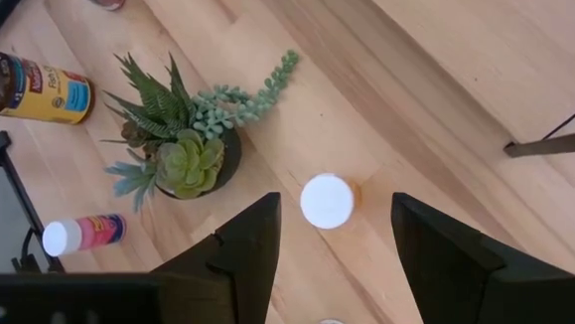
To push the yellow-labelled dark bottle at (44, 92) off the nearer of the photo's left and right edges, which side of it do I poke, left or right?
Right
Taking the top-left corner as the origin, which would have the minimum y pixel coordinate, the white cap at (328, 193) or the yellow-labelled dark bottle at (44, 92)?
The yellow-labelled dark bottle
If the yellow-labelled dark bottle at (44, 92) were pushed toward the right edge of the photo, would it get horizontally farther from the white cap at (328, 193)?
No
